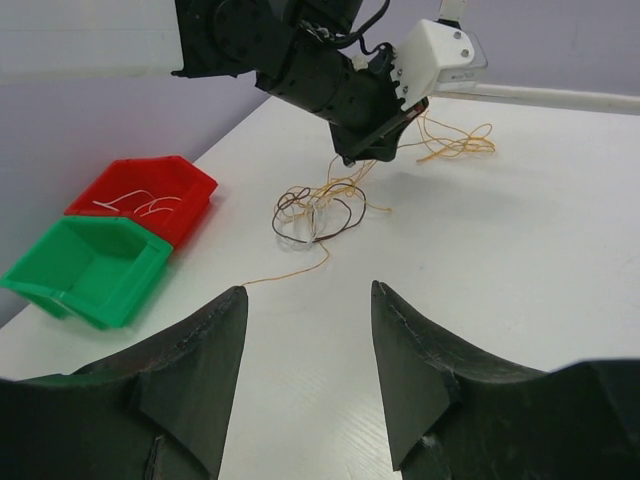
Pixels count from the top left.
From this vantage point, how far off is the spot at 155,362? 7.8 cm
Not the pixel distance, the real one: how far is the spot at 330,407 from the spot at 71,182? 51.4 cm
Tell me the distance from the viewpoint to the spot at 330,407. 32.6 cm
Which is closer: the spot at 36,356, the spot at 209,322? the spot at 209,322
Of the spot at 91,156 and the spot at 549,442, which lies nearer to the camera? the spot at 549,442
